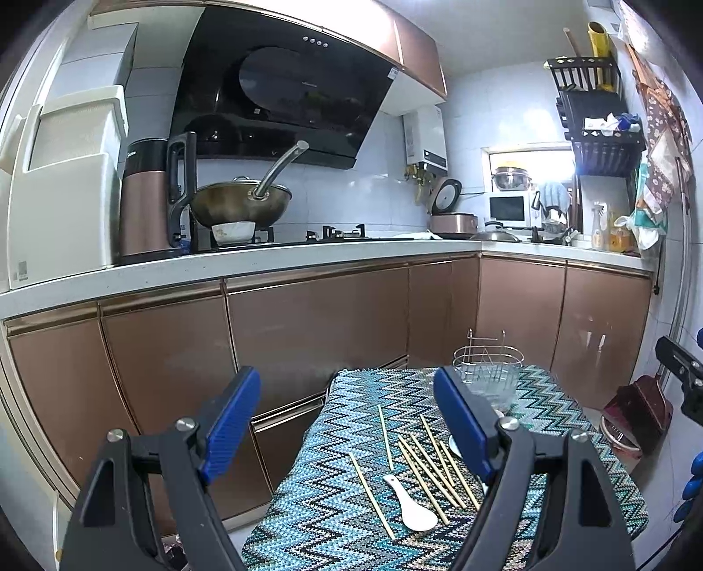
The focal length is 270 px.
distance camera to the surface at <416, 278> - 88.0 cm
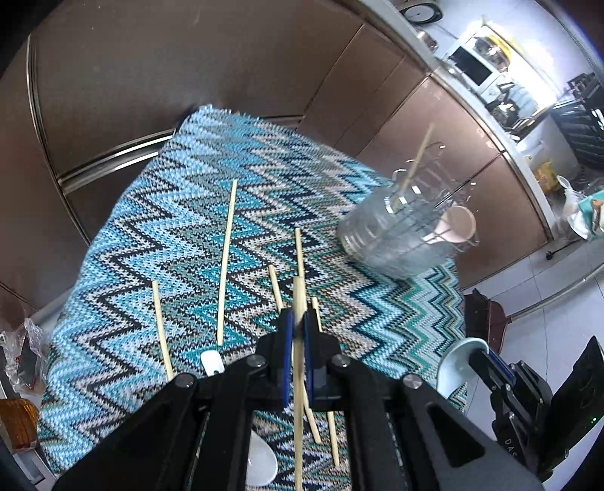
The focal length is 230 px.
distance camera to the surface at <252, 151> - 31.2 cm
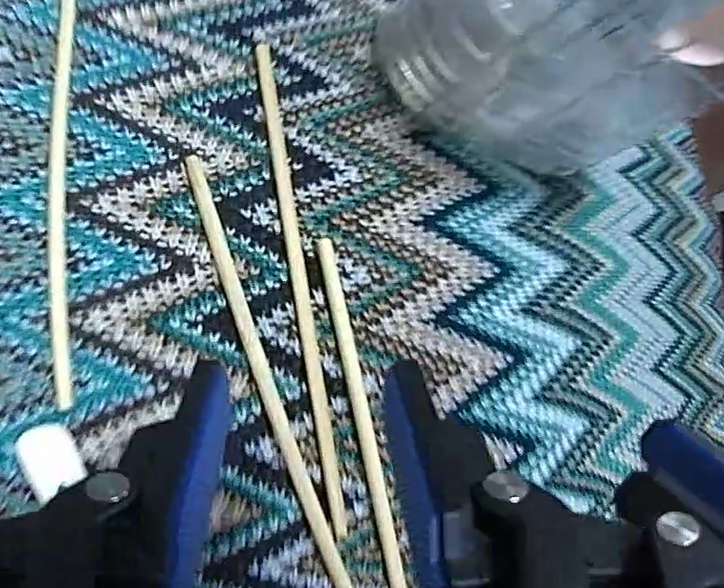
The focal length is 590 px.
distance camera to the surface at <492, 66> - 21.7 cm
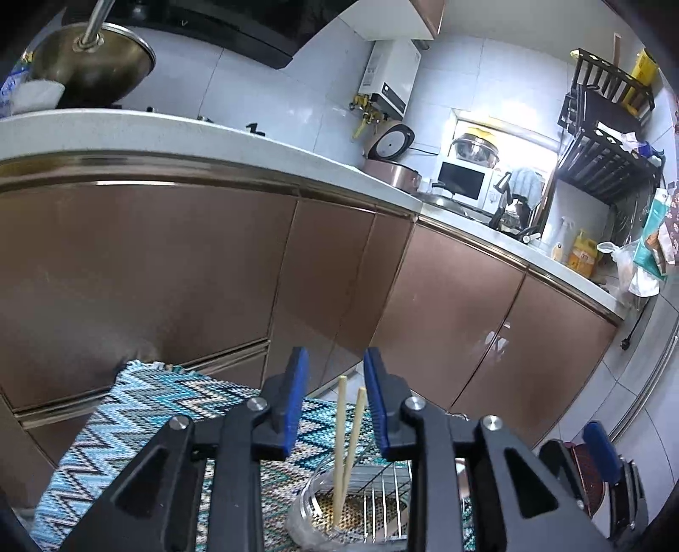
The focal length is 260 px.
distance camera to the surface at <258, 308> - 48.6 cm
